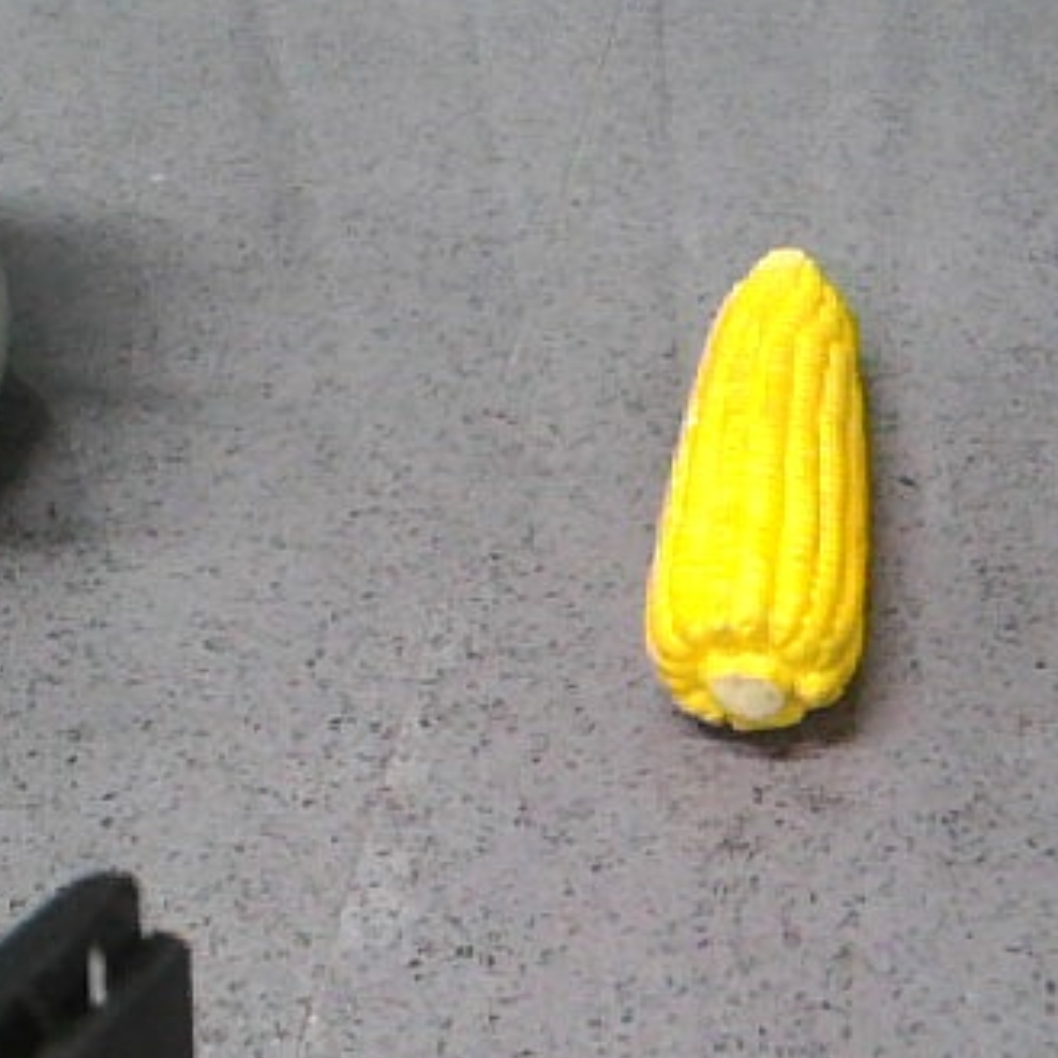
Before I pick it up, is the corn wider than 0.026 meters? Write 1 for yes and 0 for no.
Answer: 1
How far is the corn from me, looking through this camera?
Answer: roughly 0.375 meters
